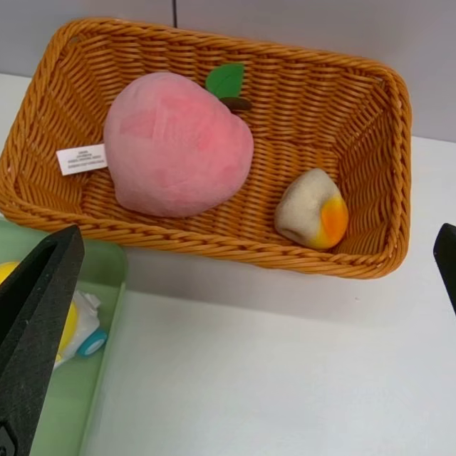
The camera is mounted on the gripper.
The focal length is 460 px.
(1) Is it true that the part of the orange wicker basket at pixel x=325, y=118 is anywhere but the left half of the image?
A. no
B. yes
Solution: B
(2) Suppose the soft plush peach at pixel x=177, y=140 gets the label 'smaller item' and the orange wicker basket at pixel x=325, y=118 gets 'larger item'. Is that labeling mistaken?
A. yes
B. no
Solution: B
